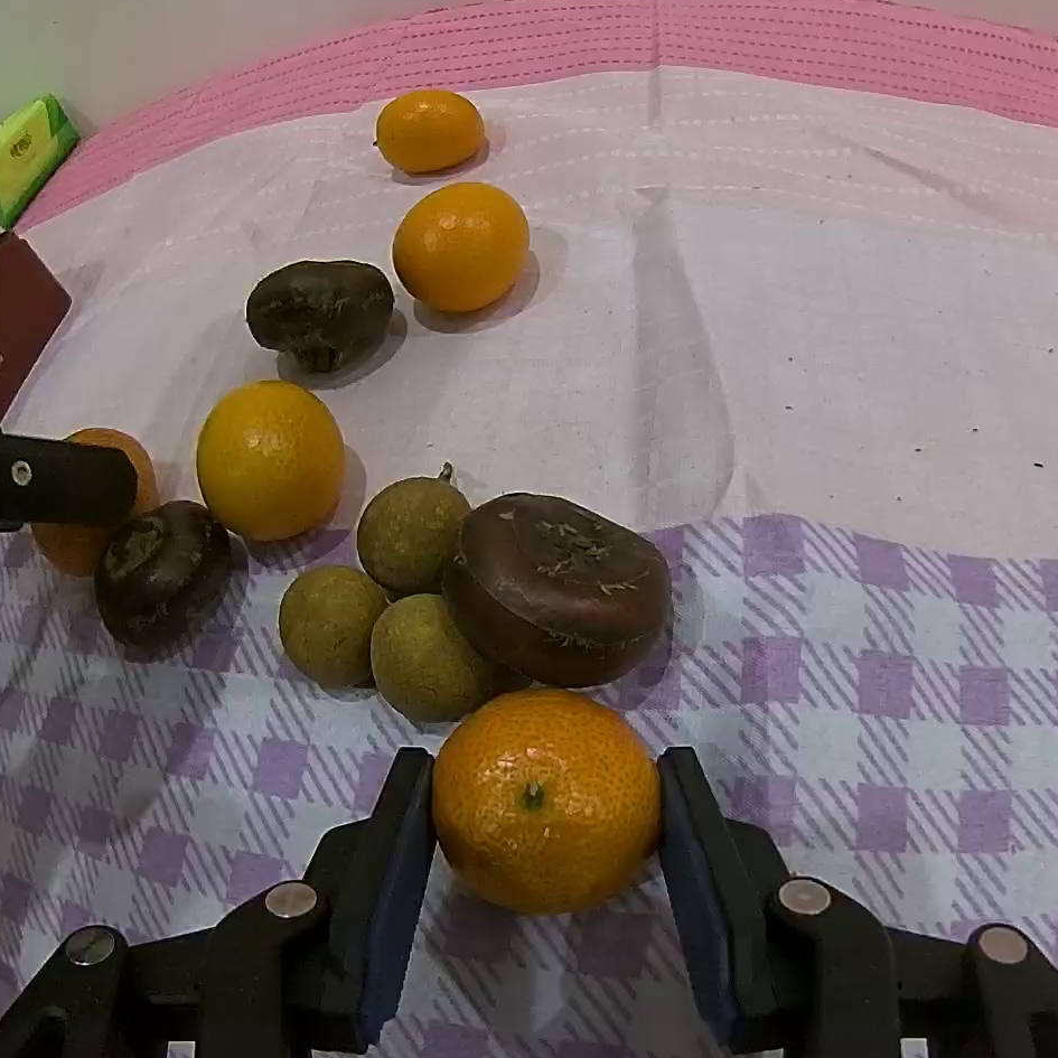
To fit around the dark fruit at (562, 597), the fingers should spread 38 millimetres.
